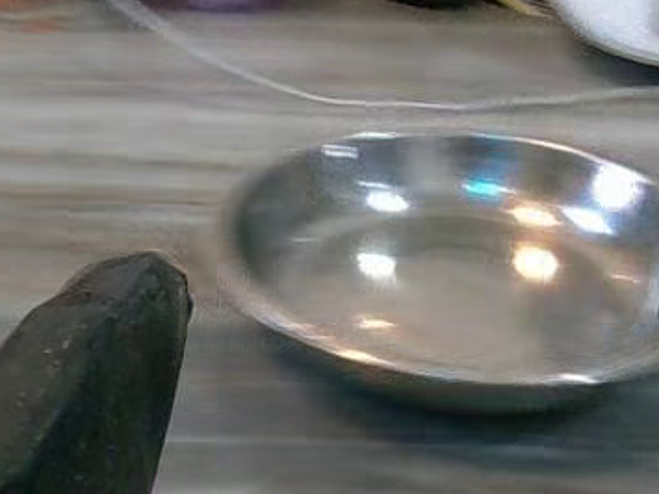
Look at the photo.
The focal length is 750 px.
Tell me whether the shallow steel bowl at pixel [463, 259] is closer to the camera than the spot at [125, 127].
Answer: Yes.
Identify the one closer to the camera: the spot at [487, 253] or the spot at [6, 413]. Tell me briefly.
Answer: Closer: the spot at [6, 413]
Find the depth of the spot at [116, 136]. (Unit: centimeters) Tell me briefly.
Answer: 36.8 cm from the camera.
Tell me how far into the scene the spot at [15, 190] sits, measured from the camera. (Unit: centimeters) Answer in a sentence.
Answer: The spot at [15, 190] sits about 31.4 cm away.
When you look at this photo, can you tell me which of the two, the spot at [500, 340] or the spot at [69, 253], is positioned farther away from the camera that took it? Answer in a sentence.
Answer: The spot at [69, 253], it's more distant.
